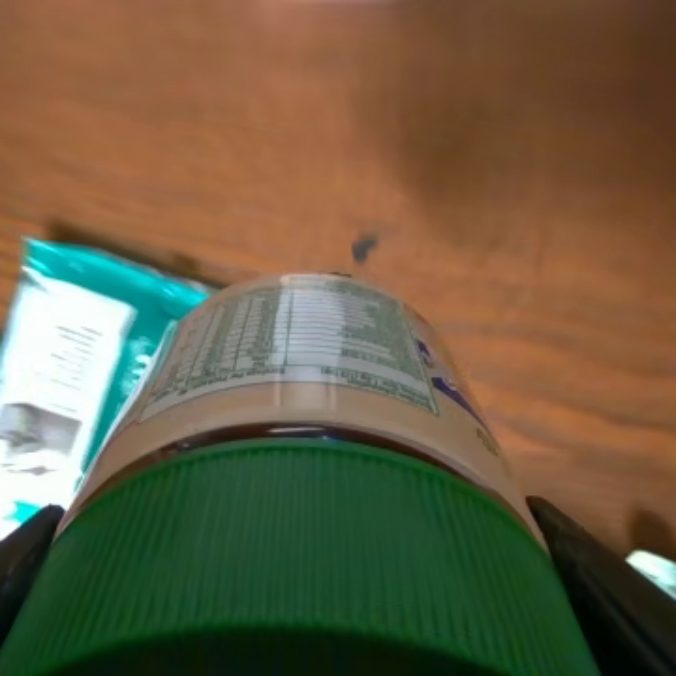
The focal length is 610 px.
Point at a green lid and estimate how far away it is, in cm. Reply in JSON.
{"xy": [288, 554], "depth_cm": 5.5}
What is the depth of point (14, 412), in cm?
30.0
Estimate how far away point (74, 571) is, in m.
0.061
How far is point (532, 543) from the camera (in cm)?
6.9
